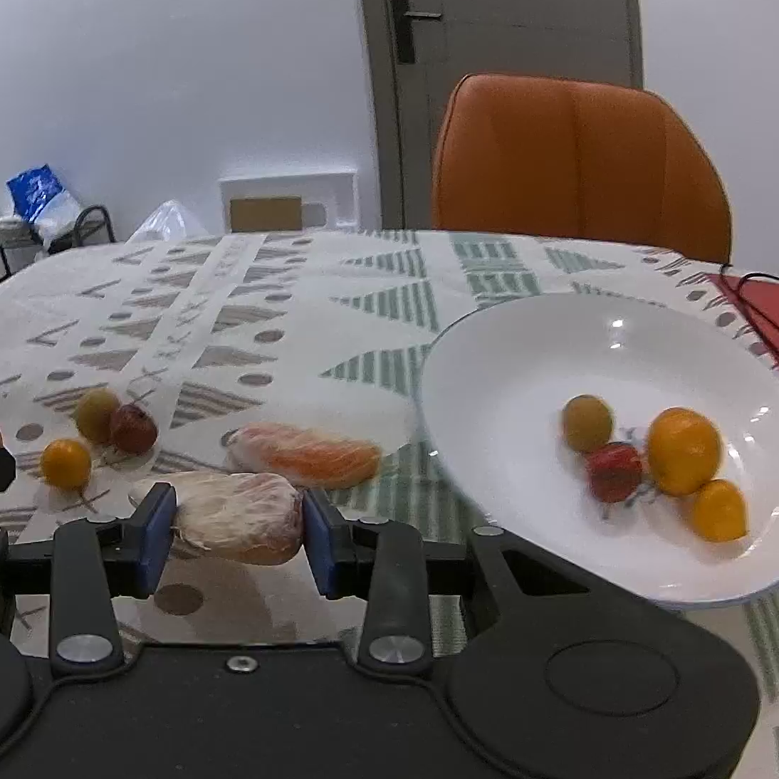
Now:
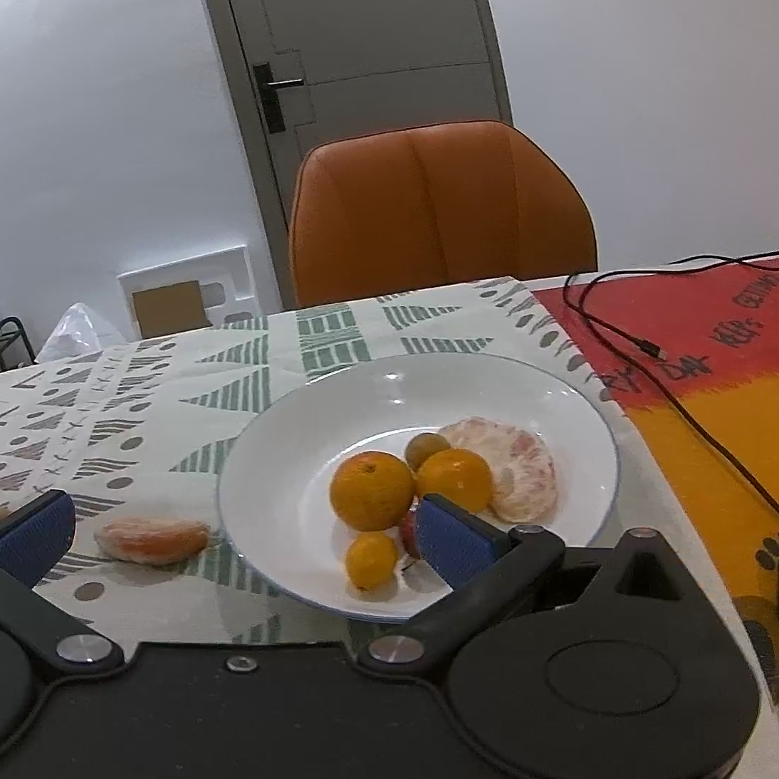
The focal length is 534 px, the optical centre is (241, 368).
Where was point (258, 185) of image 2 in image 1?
[378, 113]
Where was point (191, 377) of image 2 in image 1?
[336, 276]
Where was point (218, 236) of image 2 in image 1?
[328, 157]
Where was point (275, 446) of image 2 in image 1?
[469, 366]
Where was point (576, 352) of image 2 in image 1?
[756, 340]
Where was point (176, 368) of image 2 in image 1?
[316, 265]
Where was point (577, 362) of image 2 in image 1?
[760, 349]
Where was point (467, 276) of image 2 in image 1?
[602, 243]
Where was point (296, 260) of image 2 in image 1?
[440, 183]
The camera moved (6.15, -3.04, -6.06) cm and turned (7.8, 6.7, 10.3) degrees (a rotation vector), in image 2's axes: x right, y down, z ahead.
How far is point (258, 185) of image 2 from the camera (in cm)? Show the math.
In image 1: (378, 113)
Lens distortion: too large to triangulate
Estimated depth ≈ 164.6 cm
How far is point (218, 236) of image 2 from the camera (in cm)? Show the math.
In image 1: (328, 157)
Lens distortion: too large to triangulate
Estimated depth ≈ 173.5 cm
